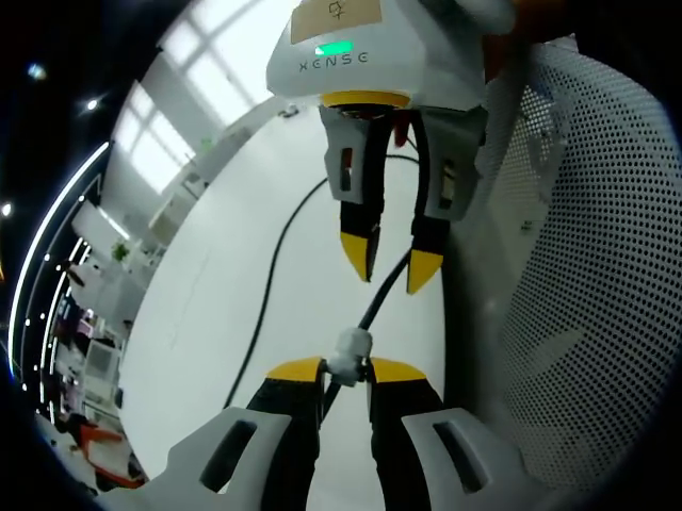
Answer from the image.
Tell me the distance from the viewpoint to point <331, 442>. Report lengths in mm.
175 mm
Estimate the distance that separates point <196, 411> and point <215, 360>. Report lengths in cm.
11.5 cm
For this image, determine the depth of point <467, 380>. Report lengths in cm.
16.7 cm
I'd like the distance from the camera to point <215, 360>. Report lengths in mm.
311 mm
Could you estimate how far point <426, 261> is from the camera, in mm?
131 mm
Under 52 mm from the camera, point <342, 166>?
no
